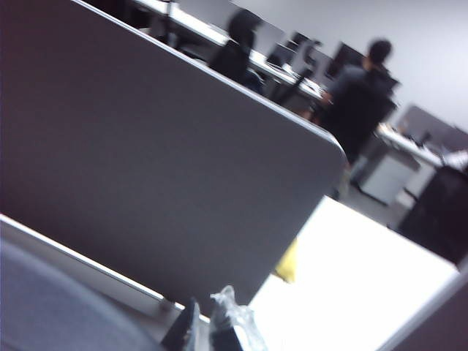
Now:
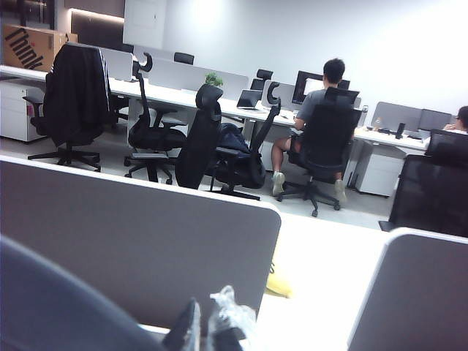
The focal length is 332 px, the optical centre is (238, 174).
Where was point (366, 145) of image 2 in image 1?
[384, 145]
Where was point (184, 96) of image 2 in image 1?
[211, 31]
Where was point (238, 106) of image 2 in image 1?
[267, 61]
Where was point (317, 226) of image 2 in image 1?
[331, 207]
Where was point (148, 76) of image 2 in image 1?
[180, 1]
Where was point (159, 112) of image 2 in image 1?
[179, 40]
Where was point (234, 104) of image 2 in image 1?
[262, 58]
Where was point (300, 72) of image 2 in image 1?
[341, 44]
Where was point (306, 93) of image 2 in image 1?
[341, 68]
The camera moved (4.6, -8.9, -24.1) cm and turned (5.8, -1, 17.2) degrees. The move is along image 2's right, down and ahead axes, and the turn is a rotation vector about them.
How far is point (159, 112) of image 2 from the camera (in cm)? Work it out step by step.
Match in image 1: (179, 40)
Lens distortion: small
Corrected for the turn = (179, 40) rotated by (-5.8, 1, -17.2) degrees = (156, 99)
Shift in y = 99 − 112 = -13 px
Pixels from centre = 99 − 174 = -75 px
Depth = (focal length × move down − pixels from centre × move ahead) ÷ shift = (332 × (-8.9) − (-75) × (-24.1)) ÷ (-13) = (-2954.8 − 1807.5) ÷ (-13) = -4762.3 ÷ (-13) = 366.3 cm
